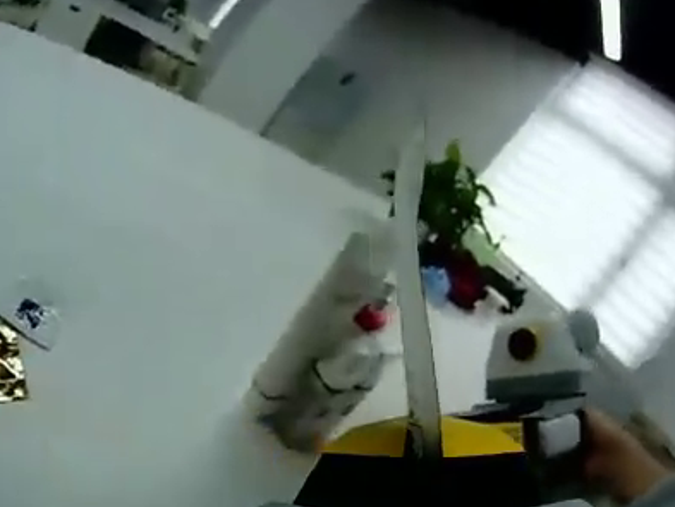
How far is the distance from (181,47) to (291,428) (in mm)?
2690

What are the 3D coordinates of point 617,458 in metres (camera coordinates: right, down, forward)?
(0.200, 0.156, 0.179)

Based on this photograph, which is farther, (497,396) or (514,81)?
(514,81)

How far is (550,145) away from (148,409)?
2.586 metres

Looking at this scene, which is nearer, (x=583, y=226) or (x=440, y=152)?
(x=583, y=226)

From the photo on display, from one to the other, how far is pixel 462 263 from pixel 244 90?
228.7cm

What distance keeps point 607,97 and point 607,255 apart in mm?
1171

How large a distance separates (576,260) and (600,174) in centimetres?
61.6

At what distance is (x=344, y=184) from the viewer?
1.533 meters

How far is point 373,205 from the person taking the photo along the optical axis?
5.195ft

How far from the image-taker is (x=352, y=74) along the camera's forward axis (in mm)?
3016

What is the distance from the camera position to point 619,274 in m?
1.759

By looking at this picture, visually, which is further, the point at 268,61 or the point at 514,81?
the point at 268,61

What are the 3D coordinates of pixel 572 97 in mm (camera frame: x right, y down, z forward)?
(1616, -1153, 2025)

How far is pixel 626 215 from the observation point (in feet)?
5.798

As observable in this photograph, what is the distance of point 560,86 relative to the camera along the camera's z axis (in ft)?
6.802

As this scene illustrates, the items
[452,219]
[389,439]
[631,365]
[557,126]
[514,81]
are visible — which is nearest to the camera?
[389,439]

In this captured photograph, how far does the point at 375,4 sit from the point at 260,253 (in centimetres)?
360.0

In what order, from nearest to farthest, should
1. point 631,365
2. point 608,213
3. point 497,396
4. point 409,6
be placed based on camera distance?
point 497,396 < point 631,365 < point 608,213 < point 409,6

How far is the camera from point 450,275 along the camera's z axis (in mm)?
1021

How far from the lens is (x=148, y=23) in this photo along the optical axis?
2125 millimetres

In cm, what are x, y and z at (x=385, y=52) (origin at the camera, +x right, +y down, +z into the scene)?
(35.5, -180.2, 289.6)

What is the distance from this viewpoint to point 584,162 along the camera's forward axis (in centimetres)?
195.2
